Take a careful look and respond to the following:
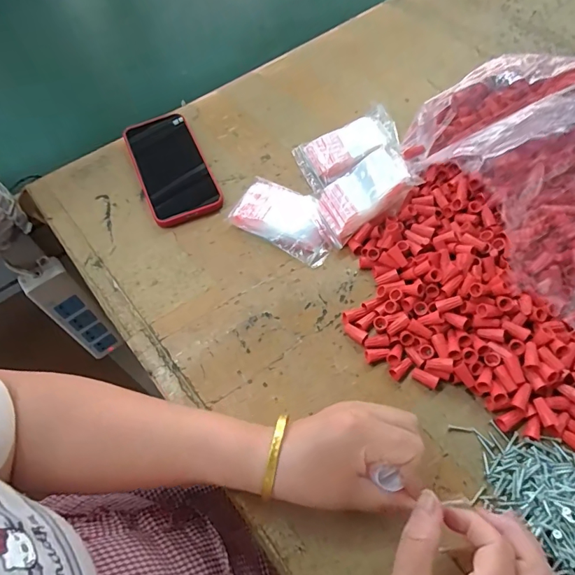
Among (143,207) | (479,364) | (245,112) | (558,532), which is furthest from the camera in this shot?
(245,112)

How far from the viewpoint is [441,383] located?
38.0cm

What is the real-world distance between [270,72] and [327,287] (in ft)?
1.183

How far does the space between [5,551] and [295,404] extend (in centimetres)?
22.4

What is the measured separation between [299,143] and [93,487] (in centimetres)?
42.6

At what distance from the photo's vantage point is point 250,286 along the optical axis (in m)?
0.439

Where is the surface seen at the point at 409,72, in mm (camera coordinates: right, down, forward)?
(169, -298, 597)

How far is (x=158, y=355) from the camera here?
0.401 metres

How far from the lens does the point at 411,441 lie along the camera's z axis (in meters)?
0.285

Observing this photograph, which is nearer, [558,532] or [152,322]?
[558,532]

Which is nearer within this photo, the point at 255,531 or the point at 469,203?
the point at 255,531

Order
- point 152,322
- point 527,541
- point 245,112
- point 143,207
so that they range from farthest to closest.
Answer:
point 245,112 → point 143,207 → point 152,322 → point 527,541

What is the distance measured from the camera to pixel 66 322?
0.635 metres

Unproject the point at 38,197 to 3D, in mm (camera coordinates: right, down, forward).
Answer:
(-300, -108, 519)

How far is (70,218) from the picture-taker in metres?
0.499

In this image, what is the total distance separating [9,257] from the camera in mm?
536

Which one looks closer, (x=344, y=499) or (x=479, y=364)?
(x=344, y=499)

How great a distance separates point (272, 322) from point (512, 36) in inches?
22.64

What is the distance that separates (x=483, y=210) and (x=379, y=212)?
0.100m

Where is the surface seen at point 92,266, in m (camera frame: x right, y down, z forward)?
(-0.208, -0.023, 0.458)

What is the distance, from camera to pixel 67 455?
30.7 centimetres

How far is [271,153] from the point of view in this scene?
536mm

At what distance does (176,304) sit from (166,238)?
0.088 metres
